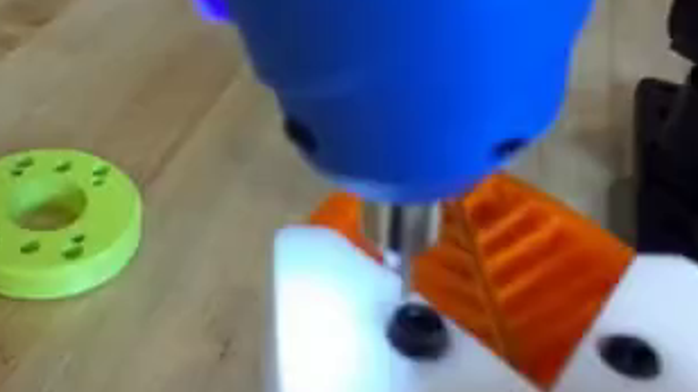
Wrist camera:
Straight-line distance, the lime-green disc seen at column 48, row 223 to the point at column 32, row 377: 86 millimeters.
Straight-line distance, the point at column 184, row 259 to the point at column 542, row 62: 301 millimeters.
Straight-line distance, the point at column 26, row 311 to the point at column 220, row 191: 124 millimeters.
Straight-line distance, the point at column 576, row 134 to the point at column 665, row 64: 138 millimeters.
The point at column 32, row 377 has a depth from the camera of 329 millimeters.
The picture puts the point at column 542, row 62 at a depth of 117 millimeters.
The camera sees the lime-green disc seen at column 48, row 223 at a depth of 388 millimeters.
